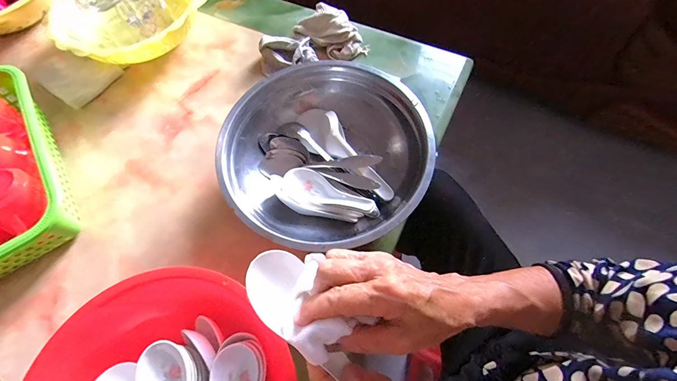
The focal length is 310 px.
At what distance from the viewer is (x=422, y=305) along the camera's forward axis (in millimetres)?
217

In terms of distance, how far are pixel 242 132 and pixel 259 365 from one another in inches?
10.89

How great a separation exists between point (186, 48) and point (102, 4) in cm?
12.3

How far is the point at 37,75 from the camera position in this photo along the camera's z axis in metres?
0.525

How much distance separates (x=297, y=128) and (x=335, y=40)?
17.3 cm

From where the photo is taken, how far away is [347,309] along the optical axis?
0.721 feet

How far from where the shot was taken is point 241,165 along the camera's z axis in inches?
16.21

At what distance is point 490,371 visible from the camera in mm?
374

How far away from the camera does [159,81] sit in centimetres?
52.8

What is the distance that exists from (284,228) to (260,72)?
283 millimetres

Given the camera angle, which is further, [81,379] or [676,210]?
[676,210]

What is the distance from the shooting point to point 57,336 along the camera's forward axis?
0.292 m

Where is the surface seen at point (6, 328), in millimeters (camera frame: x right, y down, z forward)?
(-403, 167, 381)

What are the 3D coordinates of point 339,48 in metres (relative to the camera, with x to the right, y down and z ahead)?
(0.001, -0.231, 0.511)

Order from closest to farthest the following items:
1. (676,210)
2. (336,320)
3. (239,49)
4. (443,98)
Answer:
(336,320)
(443,98)
(239,49)
(676,210)

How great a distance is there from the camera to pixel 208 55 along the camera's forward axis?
54.8 cm

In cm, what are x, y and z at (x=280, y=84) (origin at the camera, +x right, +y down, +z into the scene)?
(-8.1, -14.9, 44.1)

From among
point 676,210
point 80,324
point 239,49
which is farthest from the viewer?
point 676,210

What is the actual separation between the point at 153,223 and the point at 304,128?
0.243 metres

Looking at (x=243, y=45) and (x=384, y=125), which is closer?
(x=384, y=125)

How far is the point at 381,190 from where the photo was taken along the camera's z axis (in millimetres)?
400

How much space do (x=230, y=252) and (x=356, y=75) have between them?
11.45 inches

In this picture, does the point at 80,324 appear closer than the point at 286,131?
Yes
